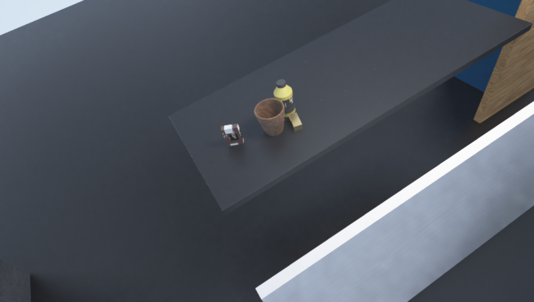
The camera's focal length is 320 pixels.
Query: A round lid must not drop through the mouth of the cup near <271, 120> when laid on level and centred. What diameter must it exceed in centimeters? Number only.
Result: 8.6
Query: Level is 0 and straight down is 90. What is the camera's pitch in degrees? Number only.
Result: 49
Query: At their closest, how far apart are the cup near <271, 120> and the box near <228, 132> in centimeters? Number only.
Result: 6.2
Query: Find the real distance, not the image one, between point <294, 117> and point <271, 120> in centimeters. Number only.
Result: 11.1
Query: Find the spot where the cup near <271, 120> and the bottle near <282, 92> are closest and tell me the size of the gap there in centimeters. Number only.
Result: 1.3
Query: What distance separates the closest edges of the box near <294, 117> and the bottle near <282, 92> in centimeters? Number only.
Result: 1.3
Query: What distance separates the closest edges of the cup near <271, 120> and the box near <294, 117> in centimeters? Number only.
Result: 2.2
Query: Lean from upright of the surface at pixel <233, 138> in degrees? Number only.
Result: 0
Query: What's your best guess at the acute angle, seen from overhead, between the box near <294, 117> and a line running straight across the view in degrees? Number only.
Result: 76
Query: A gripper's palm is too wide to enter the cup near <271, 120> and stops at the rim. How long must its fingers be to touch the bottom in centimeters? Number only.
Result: 9.1
